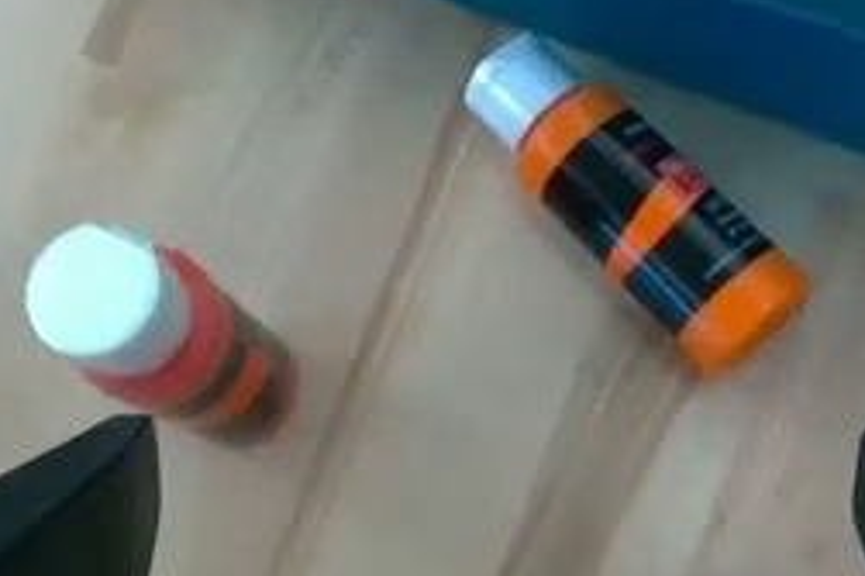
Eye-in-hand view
Query: If something struck the orange bottle at (701,267) on its right as seen in the photo, would the orange bottle at (701,267) move toward the middle or the edge of the frame?
Result: The middle
Query: If the robot turned its wrist camera as little as possible so that the orange bottle at (701,267) just slipped out of view, would it turn right or left?
Result: Left
